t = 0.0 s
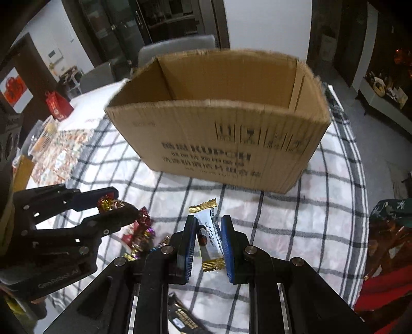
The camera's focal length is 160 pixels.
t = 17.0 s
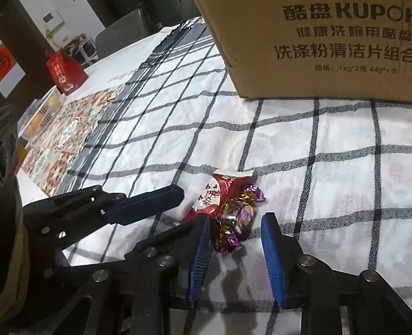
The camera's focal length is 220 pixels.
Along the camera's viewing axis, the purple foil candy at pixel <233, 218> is 5.5 inches out.
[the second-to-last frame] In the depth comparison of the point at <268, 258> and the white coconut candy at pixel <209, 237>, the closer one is the point at <268, 258>.
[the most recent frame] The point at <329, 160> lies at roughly 5.8 inches from the camera.
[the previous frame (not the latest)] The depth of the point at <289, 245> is 7.4 inches.
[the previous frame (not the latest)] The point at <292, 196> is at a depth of 8.6 inches.
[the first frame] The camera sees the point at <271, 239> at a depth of 7.8 inches.
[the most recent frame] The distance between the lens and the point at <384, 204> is 4.4 inches.
